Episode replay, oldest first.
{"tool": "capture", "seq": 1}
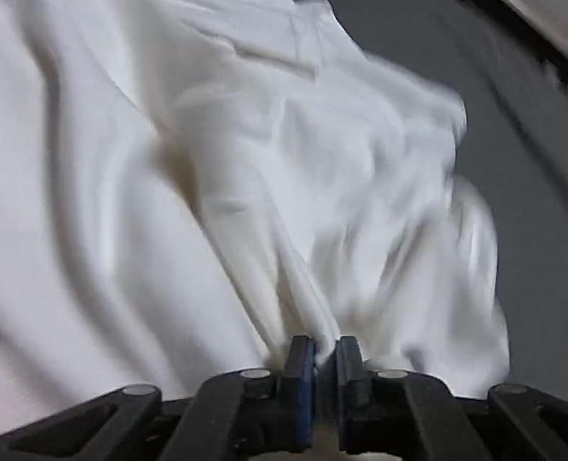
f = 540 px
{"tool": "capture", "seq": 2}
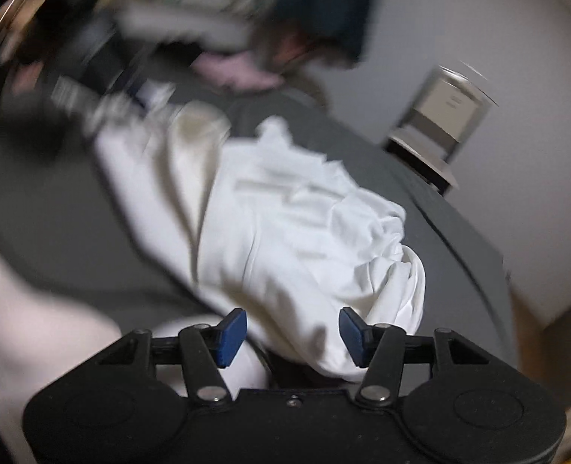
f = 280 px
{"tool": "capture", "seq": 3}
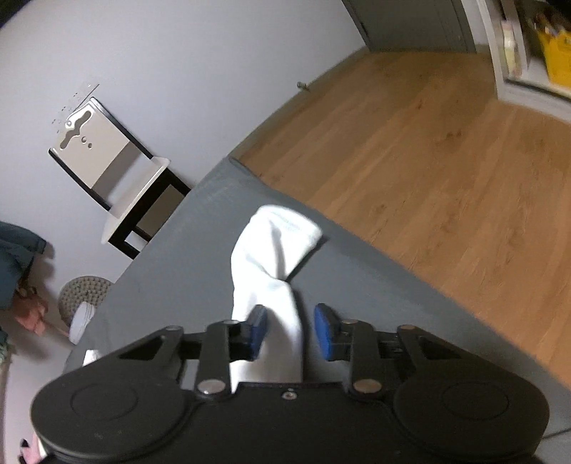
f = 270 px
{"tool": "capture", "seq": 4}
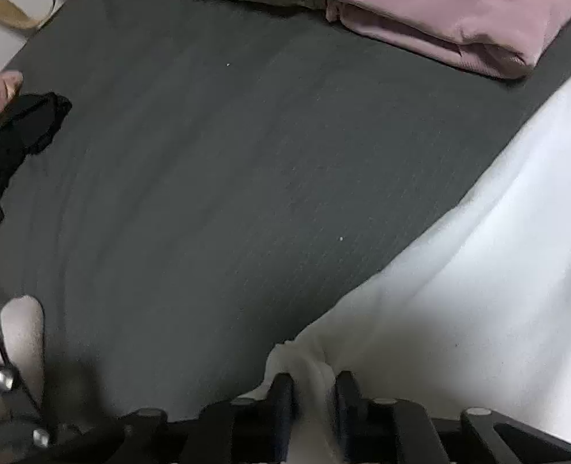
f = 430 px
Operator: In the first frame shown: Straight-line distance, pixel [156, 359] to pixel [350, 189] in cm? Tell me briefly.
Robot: The distance from pixel [156, 359] to pixel [350, 189] is 12.8 cm.
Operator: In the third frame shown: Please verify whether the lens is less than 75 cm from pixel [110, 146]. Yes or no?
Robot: no
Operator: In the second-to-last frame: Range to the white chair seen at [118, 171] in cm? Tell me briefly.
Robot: The white chair seen at [118, 171] lies at roughly 115.8 cm from the camera.
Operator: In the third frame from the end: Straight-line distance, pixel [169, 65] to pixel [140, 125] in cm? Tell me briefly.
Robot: Measured point to point, pixel [169, 65] and pixel [140, 125] are 42.3 cm apart.
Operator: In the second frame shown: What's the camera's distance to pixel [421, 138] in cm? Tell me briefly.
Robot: Along the camera's viewing axis, pixel [421, 138] is 147.5 cm out.
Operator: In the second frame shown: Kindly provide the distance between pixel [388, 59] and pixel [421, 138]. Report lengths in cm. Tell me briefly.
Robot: The real-world distance between pixel [388, 59] and pixel [421, 138] is approximately 53.4 cm.
